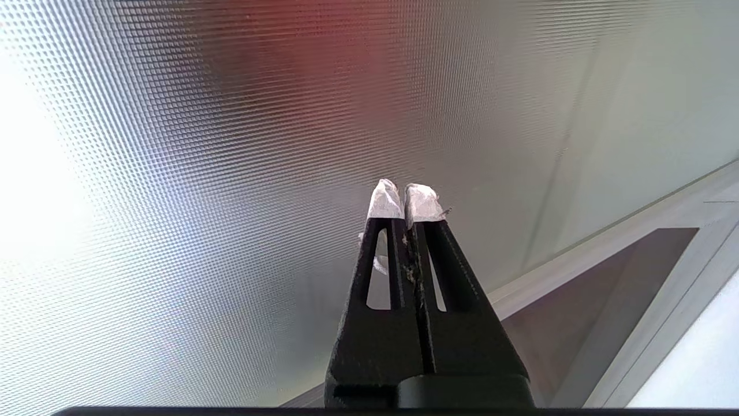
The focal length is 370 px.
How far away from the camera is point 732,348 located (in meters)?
0.44

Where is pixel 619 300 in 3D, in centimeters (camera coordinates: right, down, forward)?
(32.7, 12.0, 47.9)

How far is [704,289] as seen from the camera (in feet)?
1.49

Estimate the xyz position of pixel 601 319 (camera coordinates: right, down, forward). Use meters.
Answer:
(0.318, 0.152, 0.504)

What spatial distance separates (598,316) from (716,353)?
0.14 meters

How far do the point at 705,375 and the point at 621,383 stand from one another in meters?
0.14

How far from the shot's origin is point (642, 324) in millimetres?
504

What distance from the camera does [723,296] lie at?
0.45m

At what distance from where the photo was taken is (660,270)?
445 millimetres

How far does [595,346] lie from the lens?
543 mm

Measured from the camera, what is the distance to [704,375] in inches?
18.96

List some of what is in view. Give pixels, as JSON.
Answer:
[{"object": "frosted patterned pane", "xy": [231, 173]}]

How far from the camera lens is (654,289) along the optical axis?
1.520 feet
